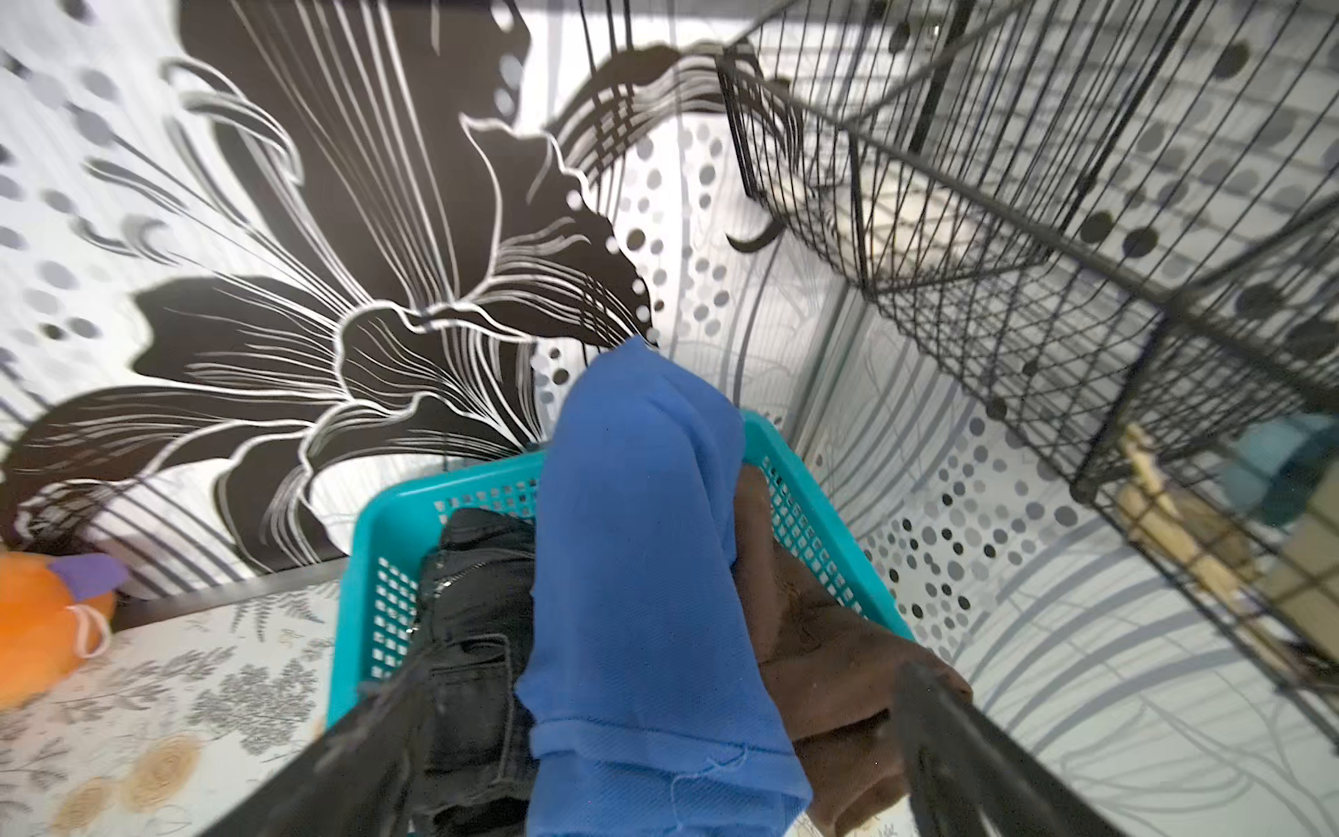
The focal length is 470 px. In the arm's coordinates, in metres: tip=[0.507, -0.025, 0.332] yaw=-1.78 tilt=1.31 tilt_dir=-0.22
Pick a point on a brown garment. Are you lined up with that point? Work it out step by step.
Brown garment: pixel (818, 637)
Spot straight below the gripper: (648, 806)
Offset right in the image ≈ 0.105 m
Offset up in the image ≈ 0.097 m
Image right, in the arm's axes = (cos(yaw), sin(yaw)) = (cos(-1.78), sin(-1.78)) = (-0.208, -0.978)
Image up, in the arm's axes = (-sin(yaw), cos(yaw)) = (0.978, -0.208)
Move = offset right × image right + offset up × image up = 0.105 × (-0.208, -0.978) + 0.097 × (0.978, -0.208) = (0.073, -0.123) m
New position = tip + move = (0.507, -0.025) + (0.073, -0.123) = (0.580, -0.148) m
Length of the move = √(0.073² + (-0.123)²) = 0.143 m
Lined up (within 0.02 m)? 0.143 ≥ 0.02, so no
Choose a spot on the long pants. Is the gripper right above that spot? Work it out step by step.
Long pants: pixel (639, 579)
Spot straight below the gripper: (648, 806)
Offset right in the image ≈ -0.007 m
Offset up in the image ≈ 0.073 m
Image right, in the arm's axes = (cos(yaw), sin(yaw)) = (cos(-1.78), sin(-1.78)) = (-0.208, -0.978)
Image up, in the arm's axes = (-sin(yaw), cos(yaw)) = (0.978, -0.208)
Move = offset right × image right + offset up × image up = -0.007 × (-0.208, -0.978) + 0.073 × (0.978, -0.208) = (0.073, -0.008) m
New position = tip + move = (0.507, -0.025) + (0.073, -0.008) = (0.580, -0.033) m
Length of the move = √(0.073² + (-0.008)²) = 0.073 m
Lined up (within 0.02 m)? 0.073 ≥ 0.02, so no
